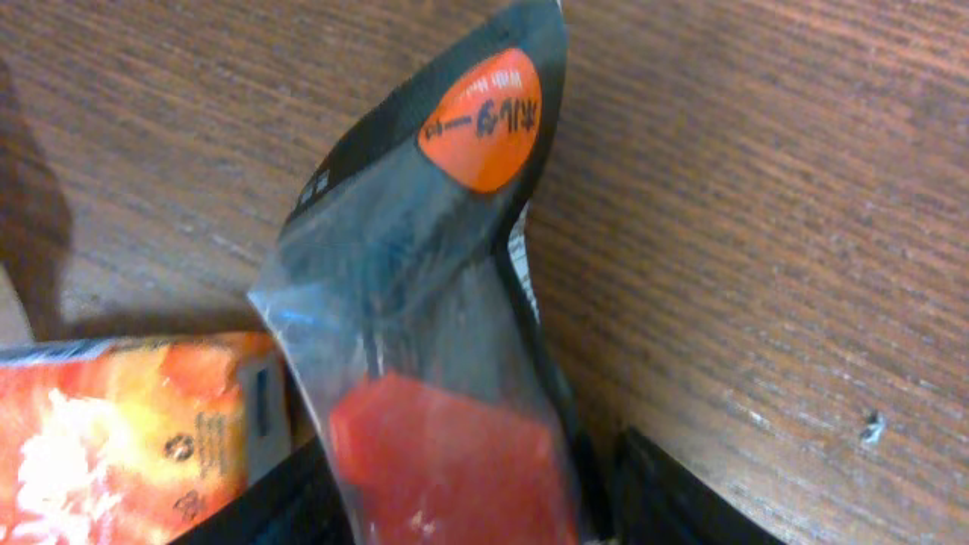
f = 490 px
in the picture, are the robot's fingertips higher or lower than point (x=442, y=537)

Higher

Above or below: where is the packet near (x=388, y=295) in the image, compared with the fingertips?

Above

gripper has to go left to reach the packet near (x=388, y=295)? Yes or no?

Yes

